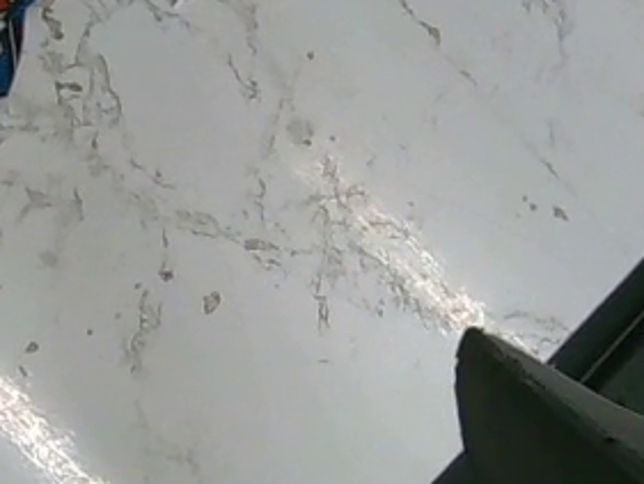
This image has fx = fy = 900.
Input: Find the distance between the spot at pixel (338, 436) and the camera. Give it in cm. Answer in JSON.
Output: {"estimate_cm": 43.7}
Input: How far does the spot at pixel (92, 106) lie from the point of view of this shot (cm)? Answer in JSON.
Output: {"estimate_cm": 41.3}
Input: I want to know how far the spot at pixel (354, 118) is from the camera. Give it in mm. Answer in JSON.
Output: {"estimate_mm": 443}
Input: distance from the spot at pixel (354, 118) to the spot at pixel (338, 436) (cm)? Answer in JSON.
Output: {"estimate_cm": 15.4}
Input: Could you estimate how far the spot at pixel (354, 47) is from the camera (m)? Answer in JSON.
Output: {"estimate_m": 0.444}
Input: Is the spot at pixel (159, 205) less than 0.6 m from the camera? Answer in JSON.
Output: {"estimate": true}
